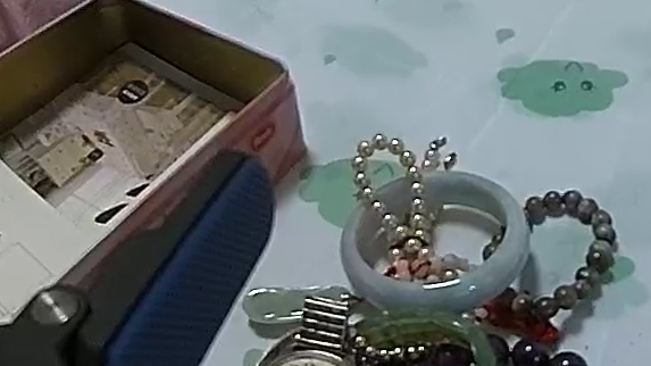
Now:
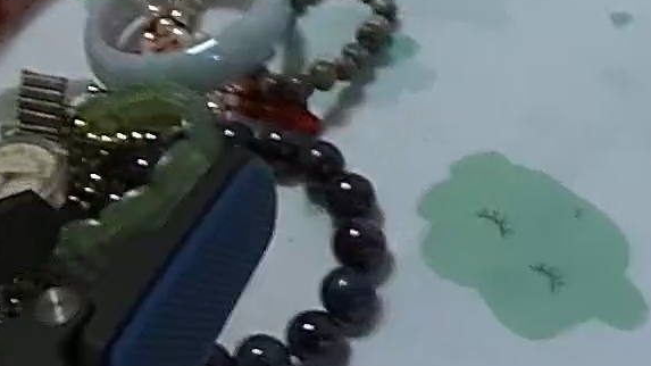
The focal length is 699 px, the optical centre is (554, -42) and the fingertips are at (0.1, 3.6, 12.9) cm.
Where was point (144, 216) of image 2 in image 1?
out of view
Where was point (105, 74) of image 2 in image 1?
[368, 291]
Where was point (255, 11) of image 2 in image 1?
[504, 246]
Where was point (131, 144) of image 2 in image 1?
[405, 357]
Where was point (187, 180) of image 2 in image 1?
out of view
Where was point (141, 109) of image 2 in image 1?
[413, 328]
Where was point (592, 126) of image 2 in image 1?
out of view
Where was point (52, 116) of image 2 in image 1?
[337, 335]
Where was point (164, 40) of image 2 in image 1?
[414, 259]
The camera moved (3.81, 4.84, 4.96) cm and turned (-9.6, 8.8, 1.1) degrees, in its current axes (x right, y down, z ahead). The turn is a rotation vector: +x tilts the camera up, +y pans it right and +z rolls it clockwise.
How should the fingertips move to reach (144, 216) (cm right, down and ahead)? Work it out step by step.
Same point in image 1: out of view, so can't triangulate
Depth by eye ≈ 13.3 cm
Right of the camera ≈ -9.5 cm
Down from the camera ≈ 6.0 cm
Offset = (right, down, depth) - fingertips = (-9.5, 6.0, 13.3) - (0.1, 3.6, 12.9) = (-9.6, 2.4, 0.4) cm
If I closed now, would that point be between the fingertips? no
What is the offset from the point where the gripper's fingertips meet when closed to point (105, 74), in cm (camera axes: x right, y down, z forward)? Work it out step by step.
Same point in image 1: (368, 291)
Lens distortion: too large to triangulate
Depth by eye ≈ 18.1 cm
Right of the camera ≈ -13.9 cm
Down from the camera ≈ 3.6 cm
Offset = (right, down, depth) - fingertips = (-13.9, 3.6, 18.1) - (0.1, 3.6, 12.9) = (-14.0, 0.0, 5.2) cm
If I closed now, would that point be between the fingertips? no
